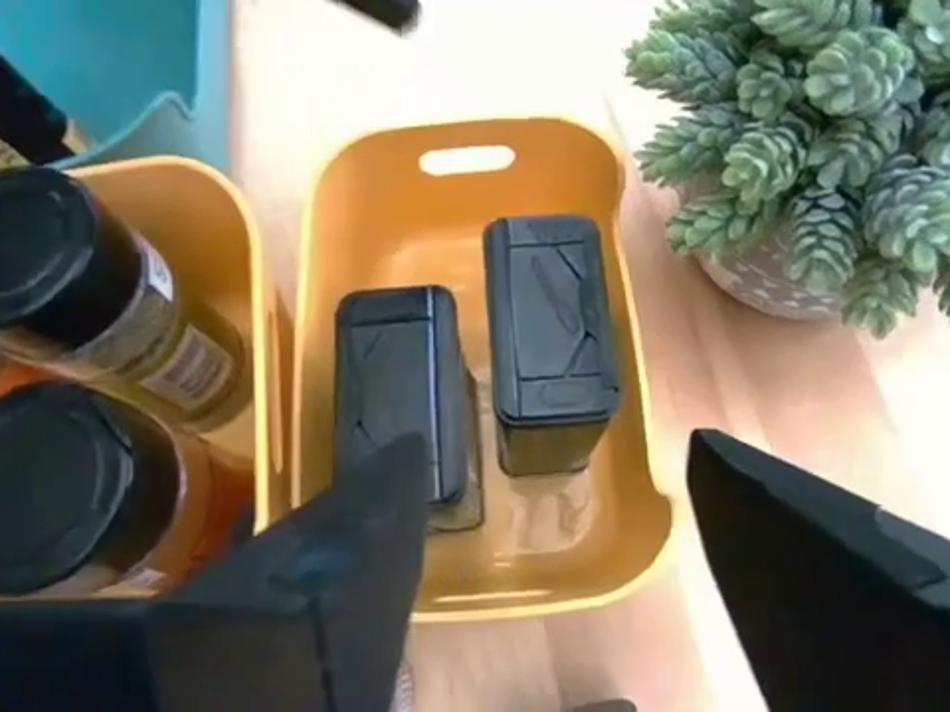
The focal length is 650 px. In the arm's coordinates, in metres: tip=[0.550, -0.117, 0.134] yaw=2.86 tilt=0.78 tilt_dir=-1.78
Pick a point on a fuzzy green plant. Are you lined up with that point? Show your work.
Fuzzy green plant: at (873, 137)
Spot straight below the gripper: (546, 557)
Error right in the image: about 0.079 m
Error up in the image: about 0.083 m
Image right, in the arm's axes = (cos(yaw), sin(yaw)) = (cos(2.86), sin(2.86)) = (-0.961, 0.278)
Image up, in the arm's axes = (-sin(yaw), cos(yaw)) = (-0.278, -0.961)
Move = error right * image right + error up * image up = 0.079 * (-0.961, 0.278) + 0.083 * (-0.278, -0.961) = (-0.099, -0.058) m
Target = tip + move = (0.550, -0.117) + (-0.099, -0.058) = (0.451, -0.175) m
Length of the move = sqrt((-0.099)^2 + (-0.058)^2) = 0.115 m
Lined up (within 0.02 m)? 0.115 >= 0.02, so no
